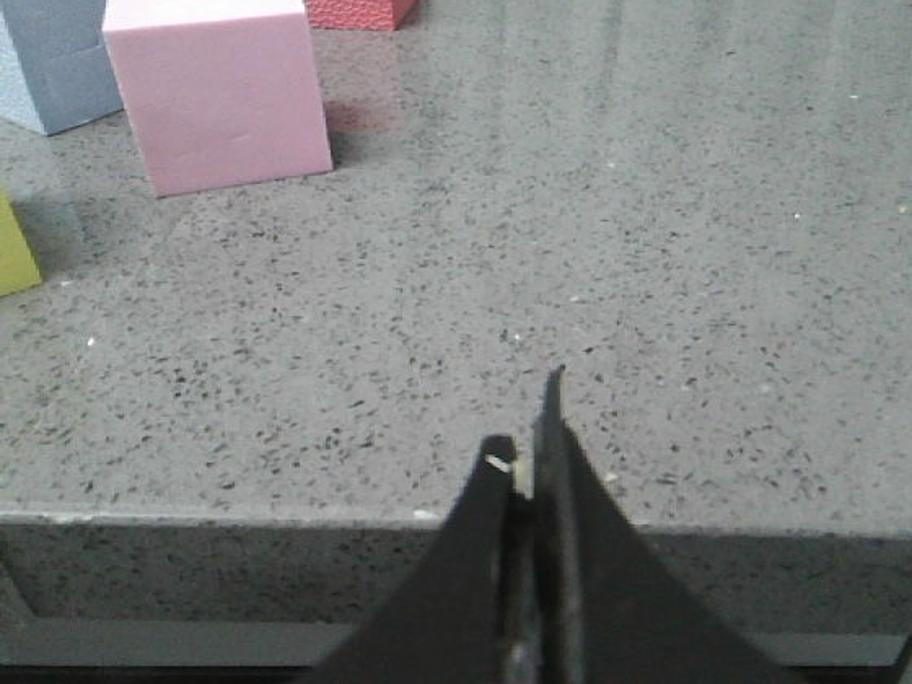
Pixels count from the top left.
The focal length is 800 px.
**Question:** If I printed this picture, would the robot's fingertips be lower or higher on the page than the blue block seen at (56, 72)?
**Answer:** lower

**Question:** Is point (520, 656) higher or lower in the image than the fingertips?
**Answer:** lower

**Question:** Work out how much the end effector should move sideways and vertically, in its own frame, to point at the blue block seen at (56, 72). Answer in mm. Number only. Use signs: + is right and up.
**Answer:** [-187, 33]

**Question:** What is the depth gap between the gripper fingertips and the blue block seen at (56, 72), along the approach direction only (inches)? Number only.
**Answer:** 9.0

